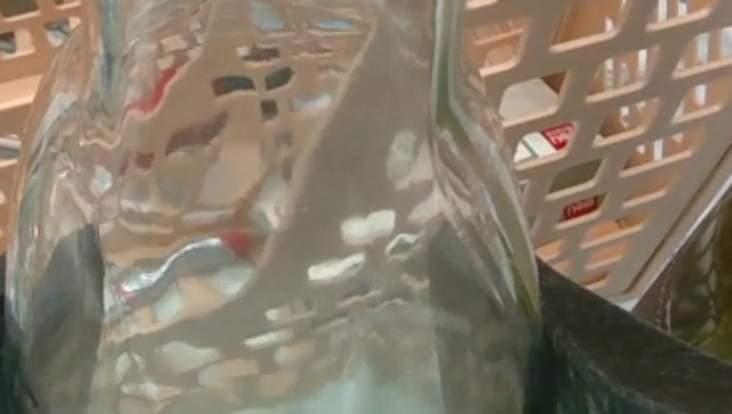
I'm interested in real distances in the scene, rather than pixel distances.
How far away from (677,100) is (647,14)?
0.041 m

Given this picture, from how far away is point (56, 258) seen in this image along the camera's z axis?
8.4 cm

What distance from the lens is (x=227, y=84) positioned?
0.081m

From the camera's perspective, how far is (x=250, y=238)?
81mm

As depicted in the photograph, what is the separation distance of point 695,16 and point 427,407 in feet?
0.378

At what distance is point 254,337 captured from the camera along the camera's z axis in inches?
3.16

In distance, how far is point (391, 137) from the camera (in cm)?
8.6

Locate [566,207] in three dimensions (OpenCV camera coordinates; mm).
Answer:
(51, 0, 227)

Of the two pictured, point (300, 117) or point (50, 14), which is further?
point (50, 14)

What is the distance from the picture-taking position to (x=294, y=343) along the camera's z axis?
8.1cm

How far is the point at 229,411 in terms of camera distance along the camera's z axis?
0.080 meters

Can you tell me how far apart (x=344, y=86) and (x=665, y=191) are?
18.0cm

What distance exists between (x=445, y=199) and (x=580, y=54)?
0.289 ft

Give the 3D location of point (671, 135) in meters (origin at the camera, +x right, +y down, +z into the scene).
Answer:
(0.073, -0.017, 0.210)

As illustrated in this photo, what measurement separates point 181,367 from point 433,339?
0.079 feet

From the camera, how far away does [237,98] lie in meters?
0.081

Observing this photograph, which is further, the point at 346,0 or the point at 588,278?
the point at 588,278

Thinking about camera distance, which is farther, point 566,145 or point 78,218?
point 566,145

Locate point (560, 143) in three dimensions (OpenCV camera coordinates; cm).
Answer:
(4.4, -1.5, 20.0)

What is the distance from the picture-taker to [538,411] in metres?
0.092

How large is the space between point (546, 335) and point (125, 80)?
0.165 ft

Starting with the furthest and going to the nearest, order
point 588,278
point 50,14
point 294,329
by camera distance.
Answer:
point 50,14 → point 588,278 → point 294,329

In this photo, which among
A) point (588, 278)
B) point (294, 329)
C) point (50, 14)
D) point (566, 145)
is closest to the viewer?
point (294, 329)
